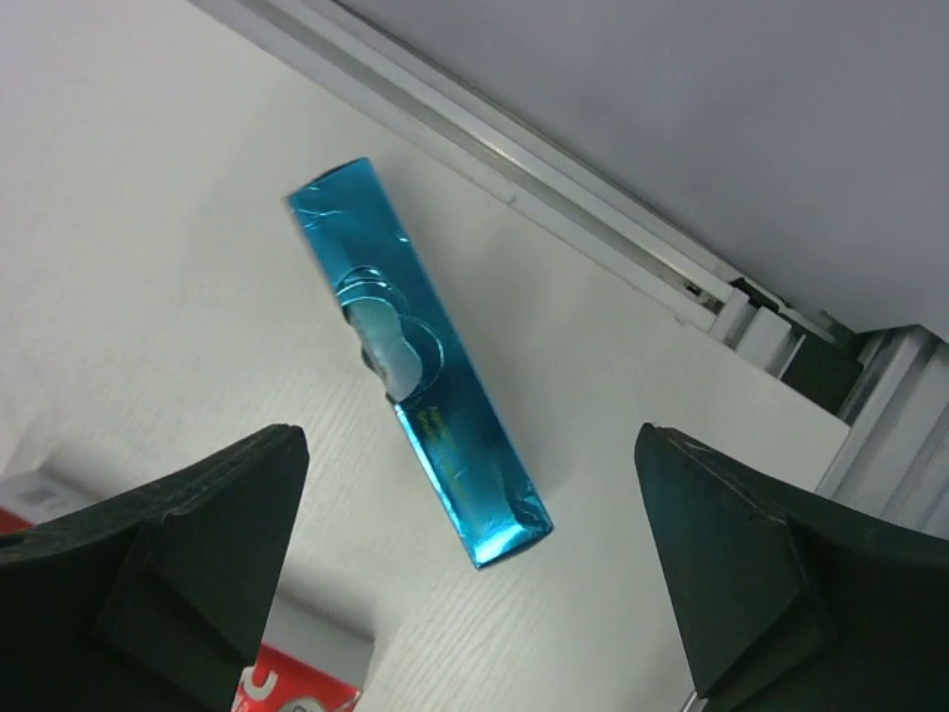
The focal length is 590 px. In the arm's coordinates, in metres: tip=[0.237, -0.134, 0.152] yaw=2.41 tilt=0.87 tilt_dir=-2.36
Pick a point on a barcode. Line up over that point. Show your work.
Barcode: at (40, 496)
Spot straight below the gripper: (449, 396)
Error right in the picture ≈ -0.194 m
Error up in the picture ≈ -0.049 m
Picture right, in the arm's axes = (cos(yaw), sin(yaw)) = (cos(2.41), sin(2.41)) = (-0.744, 0.668)
Picture up, in the arm's axes = (-sin(yaw), cos(yaw)) = (-0.668, -0.744)
Move = error right × picture right + error up × picture up = -0.194 × (-0.744, 0.668) + (-0.049) × (-0.668, -0.744) = (0.177, -0.093) m
Goal = tip + move = (0.237, -0.134) + (0.177, -0.093) = (0.414, -0.227) m
Length of the move = √(0.177² + (-0.093)²) = 0.200 m
Lined up before the move (within 0.02 m)? 0.200 ≥ 0.02, so no
